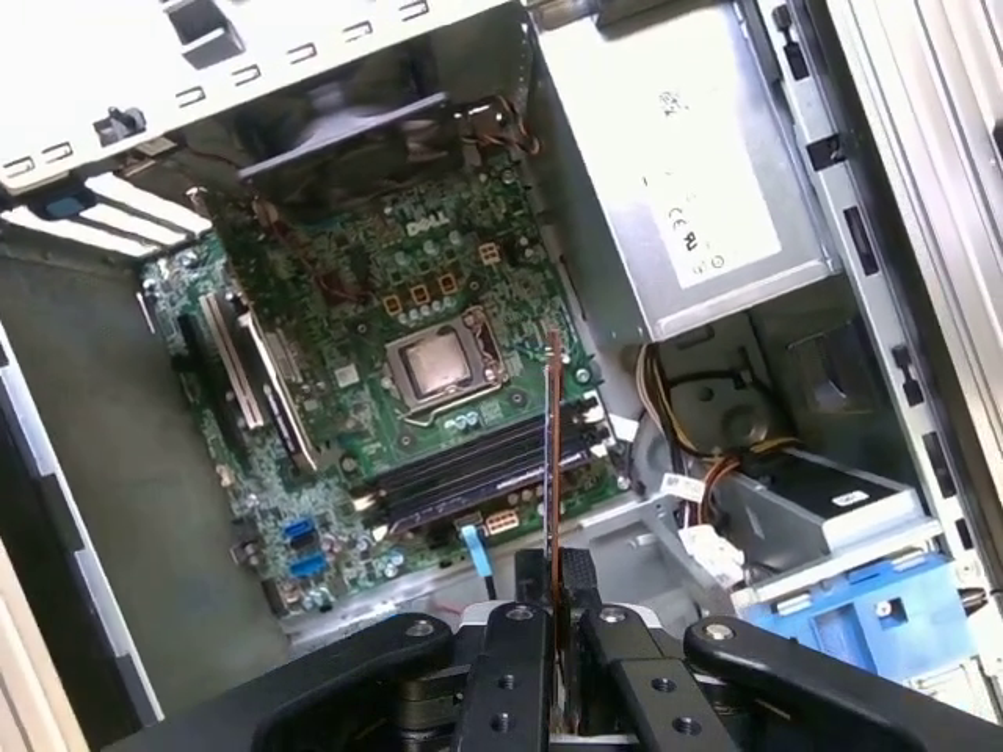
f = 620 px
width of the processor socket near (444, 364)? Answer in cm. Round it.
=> 7 cm
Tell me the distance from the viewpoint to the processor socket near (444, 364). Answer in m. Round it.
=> 0.38 m
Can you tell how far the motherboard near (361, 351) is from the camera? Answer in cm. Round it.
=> 39 cm
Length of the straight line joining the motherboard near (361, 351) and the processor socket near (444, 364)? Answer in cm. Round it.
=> 5 cm
